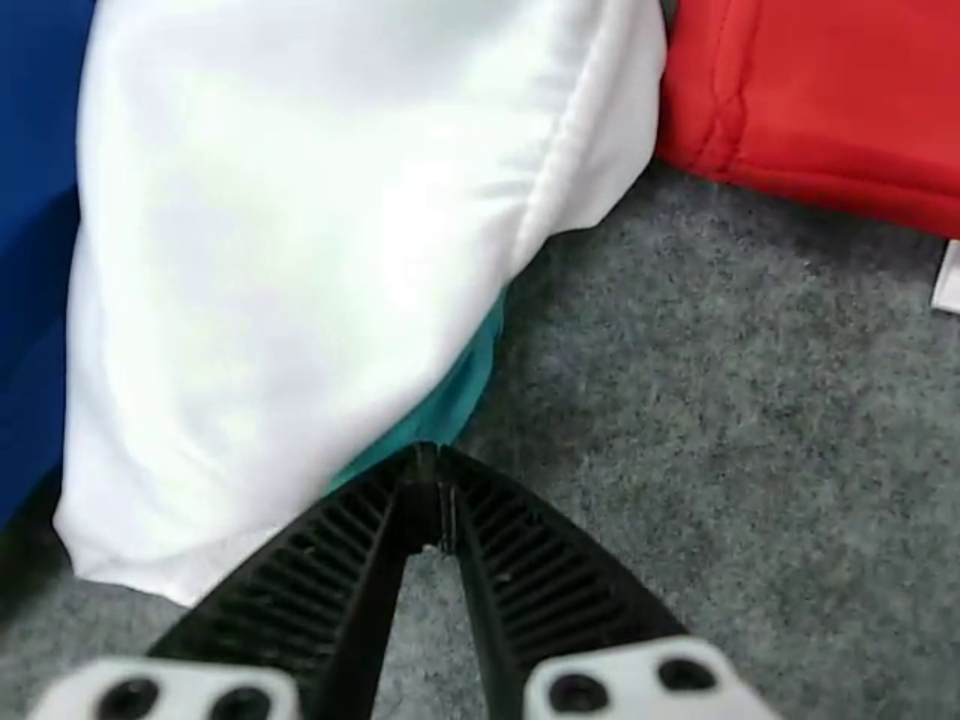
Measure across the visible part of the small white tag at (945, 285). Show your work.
Physical size ≈ 1.3 cm
Endpoints: (945, 252), (945, 311)
Apparent size = 311 − 252 = 59 px
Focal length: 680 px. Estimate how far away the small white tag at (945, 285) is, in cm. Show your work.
Depth = focal length × physical size / apparent size = 680 × 1.3 / 59 = 15.0 cm
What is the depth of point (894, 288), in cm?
15.2
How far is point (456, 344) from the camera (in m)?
0.109
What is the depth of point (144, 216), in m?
0.109
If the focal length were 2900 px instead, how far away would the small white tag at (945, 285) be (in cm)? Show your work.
Depth = focal length × physical size / apparent size = 2900 × 1.3 / 59 = 63.9 cm
